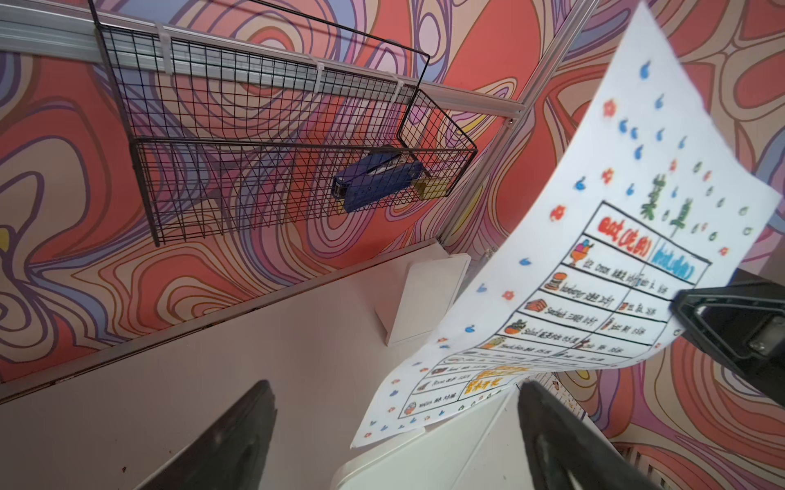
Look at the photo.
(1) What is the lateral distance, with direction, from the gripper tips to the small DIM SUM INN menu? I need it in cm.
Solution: right: 12.2
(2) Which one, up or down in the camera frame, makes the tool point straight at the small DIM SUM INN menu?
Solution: up
